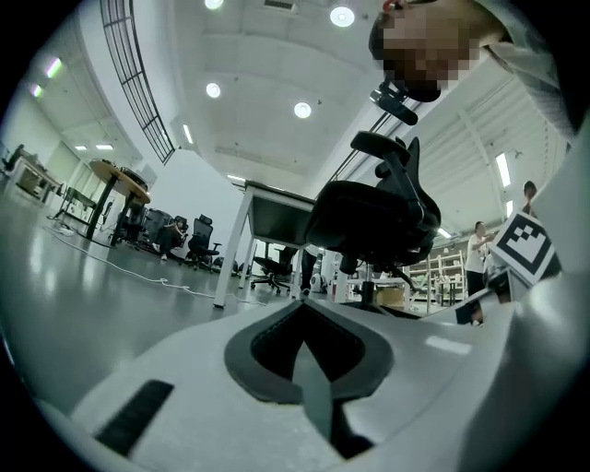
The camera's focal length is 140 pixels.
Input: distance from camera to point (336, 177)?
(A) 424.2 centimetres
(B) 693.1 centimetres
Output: (A) 424.2 centimetres
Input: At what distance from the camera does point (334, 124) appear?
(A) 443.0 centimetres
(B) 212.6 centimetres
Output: (A) 443.0 centimetres
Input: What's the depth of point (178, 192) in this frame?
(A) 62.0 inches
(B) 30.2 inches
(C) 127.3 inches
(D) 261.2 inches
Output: (C) 127.3 inches
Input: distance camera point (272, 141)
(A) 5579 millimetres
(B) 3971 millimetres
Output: (A) 5579 millimetres
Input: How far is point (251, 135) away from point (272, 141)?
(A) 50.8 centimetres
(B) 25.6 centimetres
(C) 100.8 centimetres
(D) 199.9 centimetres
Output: (C) 100.8 centimetres
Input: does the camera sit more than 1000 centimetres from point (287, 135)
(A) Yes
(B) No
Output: (B) No
